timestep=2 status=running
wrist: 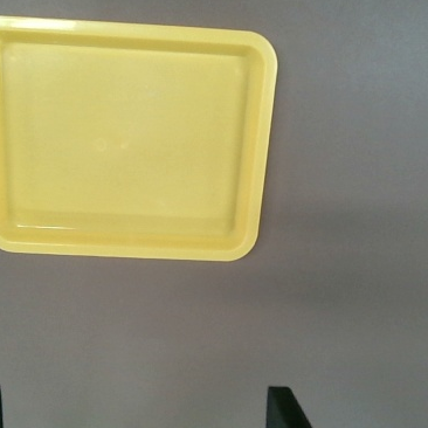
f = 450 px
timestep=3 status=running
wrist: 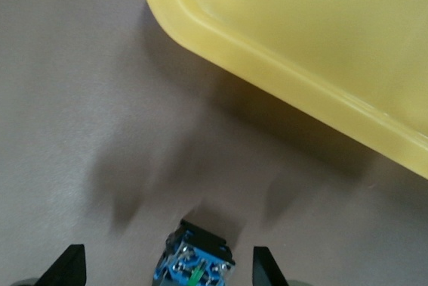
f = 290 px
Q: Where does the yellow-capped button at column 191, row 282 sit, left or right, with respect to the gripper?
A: Right
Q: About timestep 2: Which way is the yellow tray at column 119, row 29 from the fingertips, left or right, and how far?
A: 3.8cm left
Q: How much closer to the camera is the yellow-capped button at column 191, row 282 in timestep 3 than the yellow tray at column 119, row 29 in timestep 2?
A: 32.4cm
